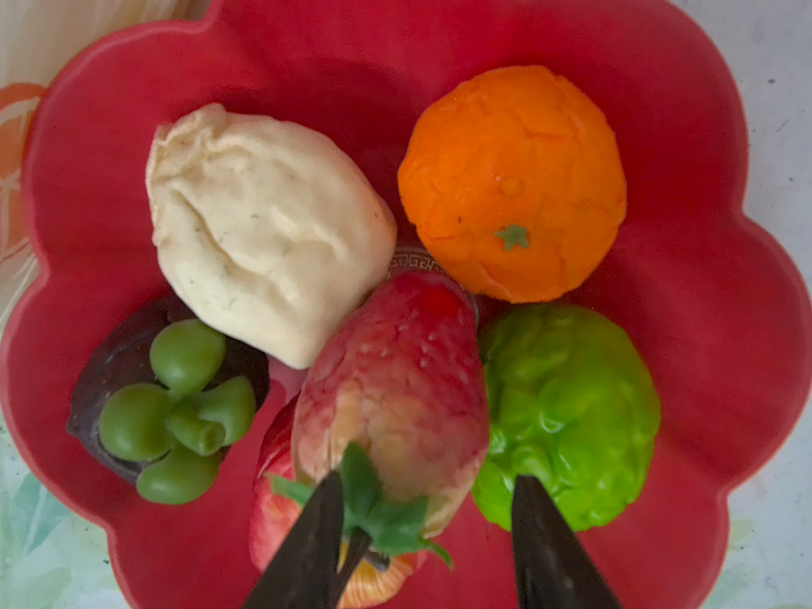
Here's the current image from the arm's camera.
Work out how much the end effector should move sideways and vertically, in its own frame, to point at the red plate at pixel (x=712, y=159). right by 8.6 centimeters; up by 4.5 centimeters
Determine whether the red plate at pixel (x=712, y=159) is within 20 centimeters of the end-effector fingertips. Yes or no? yes
